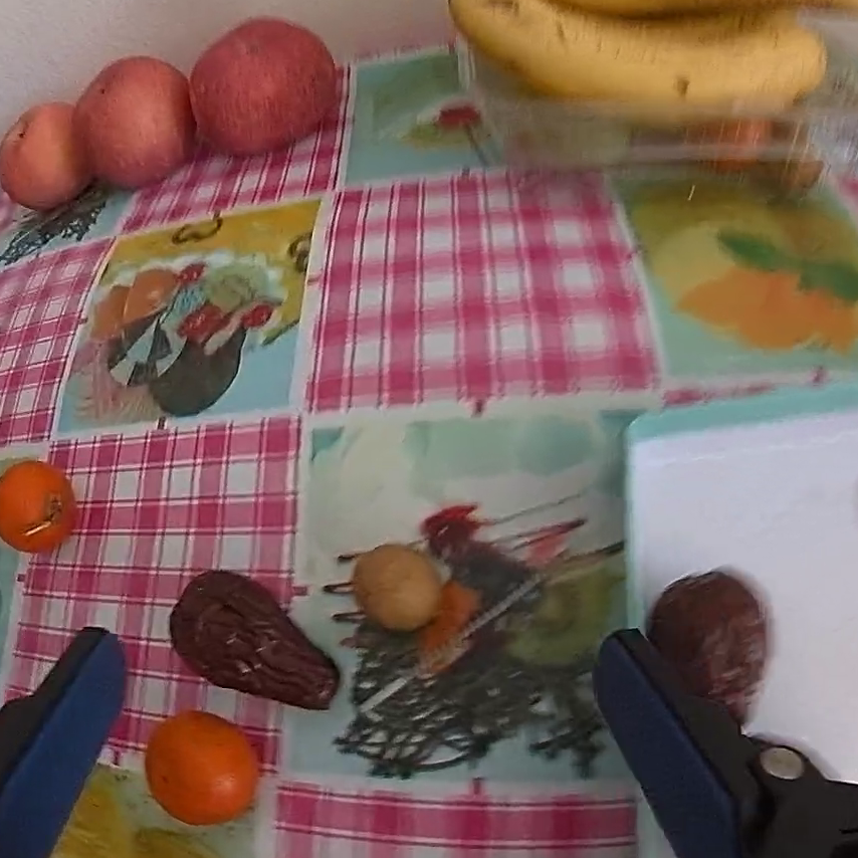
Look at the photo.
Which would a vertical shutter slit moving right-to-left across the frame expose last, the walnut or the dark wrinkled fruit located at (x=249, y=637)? the dark wrinkled fruit
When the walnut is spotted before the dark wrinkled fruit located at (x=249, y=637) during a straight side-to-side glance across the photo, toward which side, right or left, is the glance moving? left
